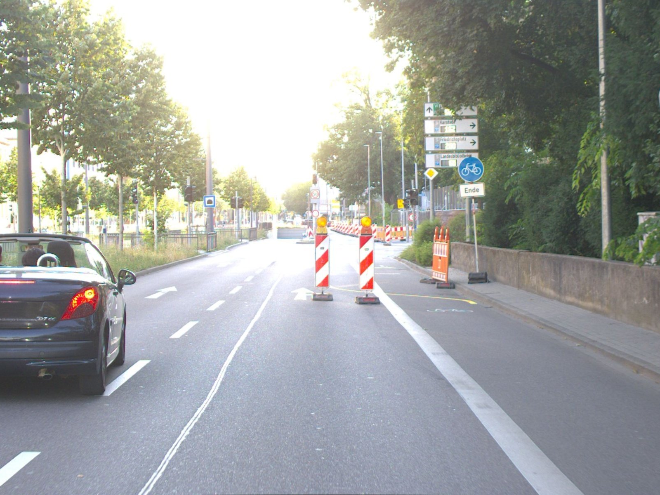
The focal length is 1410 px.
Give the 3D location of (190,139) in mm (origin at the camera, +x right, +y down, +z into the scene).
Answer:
(-5457, -4207, 55317)

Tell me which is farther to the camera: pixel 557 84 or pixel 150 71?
pixel 150 71

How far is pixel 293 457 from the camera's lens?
9.07 m

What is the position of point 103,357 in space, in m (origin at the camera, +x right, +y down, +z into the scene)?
(-1.79, 0.86, 11.14)

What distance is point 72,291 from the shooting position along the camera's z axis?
1108 centimetres

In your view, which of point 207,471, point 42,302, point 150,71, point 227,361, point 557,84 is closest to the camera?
point 207,471

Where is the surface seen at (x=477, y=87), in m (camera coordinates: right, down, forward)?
(3.05, -3.30, 29.35)

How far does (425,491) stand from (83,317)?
4.12 meters

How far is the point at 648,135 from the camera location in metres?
19.5

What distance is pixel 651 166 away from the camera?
2099 centimetres

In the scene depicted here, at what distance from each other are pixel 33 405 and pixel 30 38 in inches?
594

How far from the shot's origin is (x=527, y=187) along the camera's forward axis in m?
41.0

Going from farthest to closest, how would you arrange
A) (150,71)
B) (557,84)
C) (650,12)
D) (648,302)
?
(150,71)
(557,84)
(650,12)
(648,302)

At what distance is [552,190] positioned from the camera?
1388 inches

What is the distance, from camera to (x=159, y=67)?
150 ft

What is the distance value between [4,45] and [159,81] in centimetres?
2048

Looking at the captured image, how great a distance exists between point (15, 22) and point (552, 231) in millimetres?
15550

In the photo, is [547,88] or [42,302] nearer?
[42,302]

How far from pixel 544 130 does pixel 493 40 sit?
24.7 feet

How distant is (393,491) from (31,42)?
62.4 ft

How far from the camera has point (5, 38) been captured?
26856mm

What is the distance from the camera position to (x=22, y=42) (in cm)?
2543

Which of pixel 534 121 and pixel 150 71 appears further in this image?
pixel 150 71
